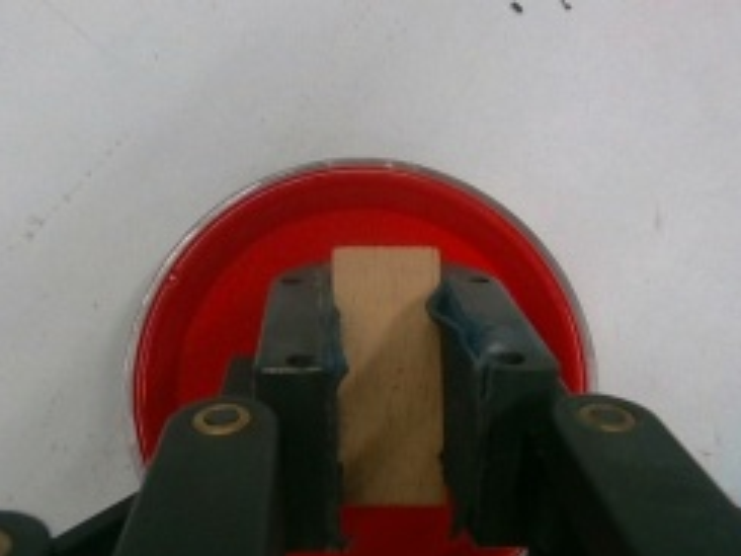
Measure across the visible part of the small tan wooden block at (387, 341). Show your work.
Real size ≈ 3.6 cm
Opposite edges: (385, 246), (391, 501)
Size in pixels = √((391 - 385)² + (501 - 246)²) = 255 px
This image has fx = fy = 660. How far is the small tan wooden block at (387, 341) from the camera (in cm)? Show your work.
Distance = focal length × real size / size in pixels = 660 × 3.6 / 255 = 9.3 cm
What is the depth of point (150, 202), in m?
0.127
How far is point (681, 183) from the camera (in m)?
0.127
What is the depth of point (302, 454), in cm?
8.0
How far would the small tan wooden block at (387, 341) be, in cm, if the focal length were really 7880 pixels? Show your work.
Distance = focal length × real size / size in pixels = 7880 × 3.6 / 255 = 111.2 cm
